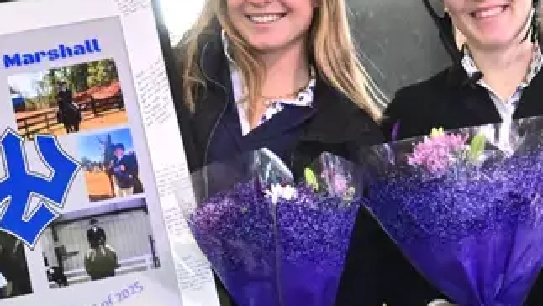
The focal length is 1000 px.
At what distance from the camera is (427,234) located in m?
1.33

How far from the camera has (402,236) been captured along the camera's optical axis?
1.36 m

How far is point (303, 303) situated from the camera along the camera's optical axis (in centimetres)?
138

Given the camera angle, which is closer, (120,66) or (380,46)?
(120,66)

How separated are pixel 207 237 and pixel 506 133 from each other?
432 millimetres

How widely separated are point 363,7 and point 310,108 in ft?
6.96

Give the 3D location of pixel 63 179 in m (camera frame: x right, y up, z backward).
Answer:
(-0.30, -0.04, -1.50)

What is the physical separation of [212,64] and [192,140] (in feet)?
0.43

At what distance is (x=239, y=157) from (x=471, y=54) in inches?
15.7

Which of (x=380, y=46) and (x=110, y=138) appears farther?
(x=380, y=46)

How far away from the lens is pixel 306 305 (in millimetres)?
1379

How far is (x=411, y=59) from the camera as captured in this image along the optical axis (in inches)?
141

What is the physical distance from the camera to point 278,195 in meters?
1.35

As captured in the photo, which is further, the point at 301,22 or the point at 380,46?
the point at 380,46

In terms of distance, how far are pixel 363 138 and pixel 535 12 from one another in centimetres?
35

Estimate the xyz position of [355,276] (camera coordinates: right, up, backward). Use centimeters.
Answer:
(12, -18, -149)

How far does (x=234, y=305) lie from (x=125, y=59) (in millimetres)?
394

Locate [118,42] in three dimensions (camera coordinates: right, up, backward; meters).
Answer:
(-0.22, 0.16, -1.52)

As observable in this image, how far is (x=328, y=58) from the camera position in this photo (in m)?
1.54

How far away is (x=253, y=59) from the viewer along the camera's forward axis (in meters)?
1.54

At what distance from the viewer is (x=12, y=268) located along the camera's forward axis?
149 centimetres
